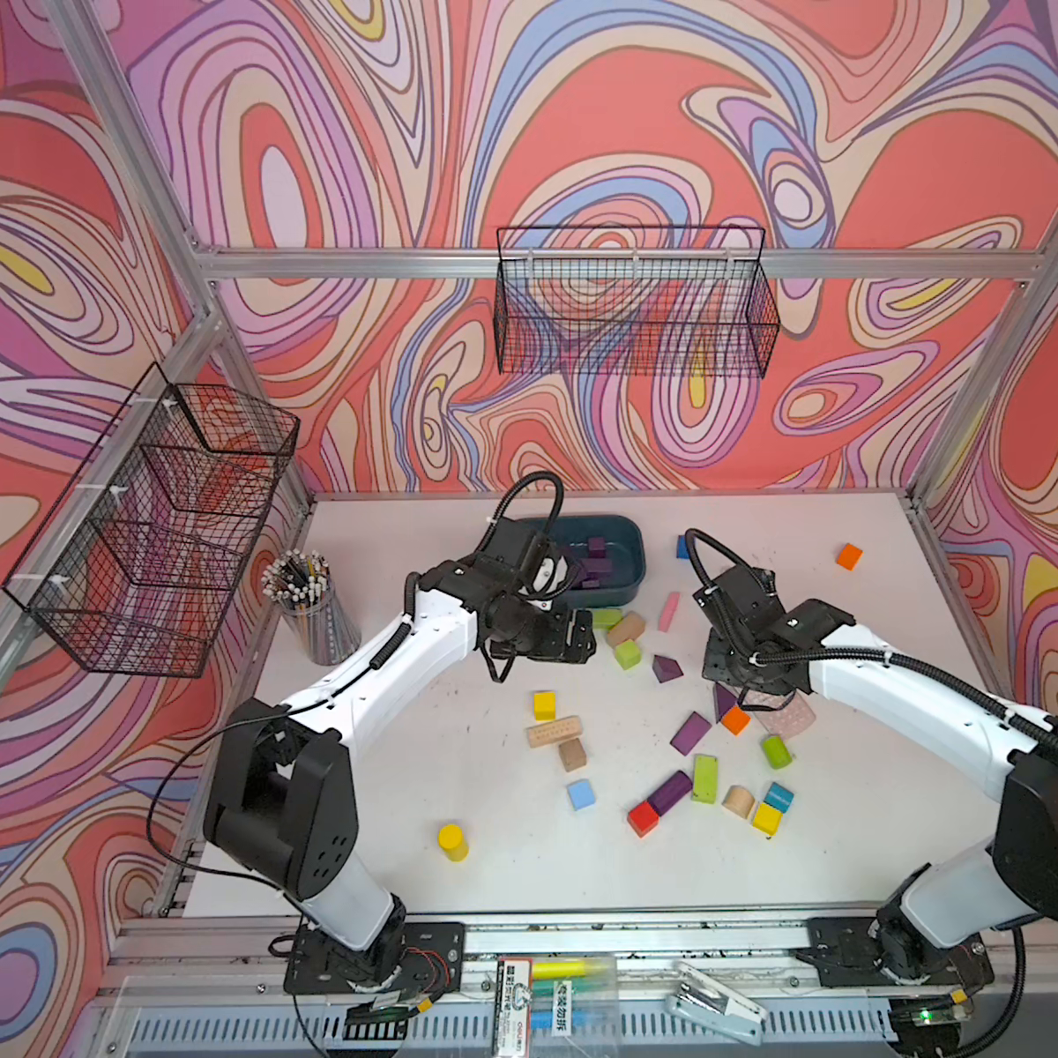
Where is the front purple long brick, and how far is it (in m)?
(678, 784), 0.861 m
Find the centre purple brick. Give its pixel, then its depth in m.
(695, 728), 0.926 m
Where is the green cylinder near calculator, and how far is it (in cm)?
(774, 748), 89.2 cm
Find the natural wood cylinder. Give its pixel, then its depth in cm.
(739, 799), 86.1 cm
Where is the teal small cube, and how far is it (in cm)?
(781, 798), 84.5 cm
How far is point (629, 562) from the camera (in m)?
1.114
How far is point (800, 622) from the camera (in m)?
0.616
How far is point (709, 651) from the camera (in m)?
0.782
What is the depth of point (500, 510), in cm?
69.8
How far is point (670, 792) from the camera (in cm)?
85.3
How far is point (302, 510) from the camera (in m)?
1.255
